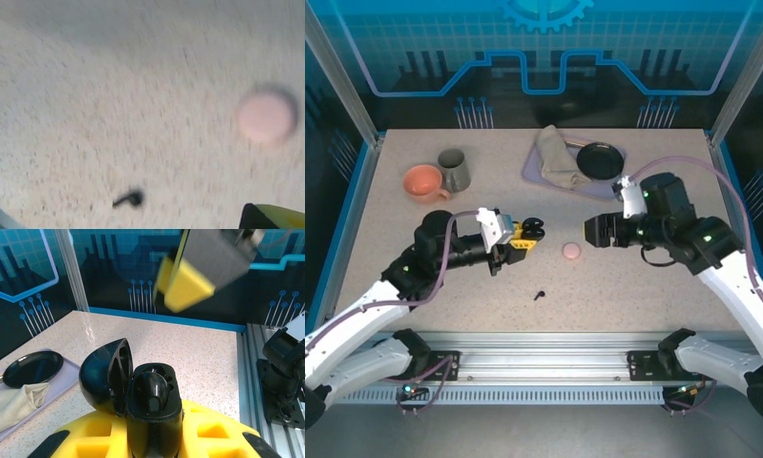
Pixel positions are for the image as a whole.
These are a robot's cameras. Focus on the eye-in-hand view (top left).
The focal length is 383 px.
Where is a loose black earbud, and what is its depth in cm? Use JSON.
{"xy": [130, 199], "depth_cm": 38.3}
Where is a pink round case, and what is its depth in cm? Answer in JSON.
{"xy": [268, 114], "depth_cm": 33.1}
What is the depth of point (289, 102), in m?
0.329
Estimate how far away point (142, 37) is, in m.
0.436
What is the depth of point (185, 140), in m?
0.378
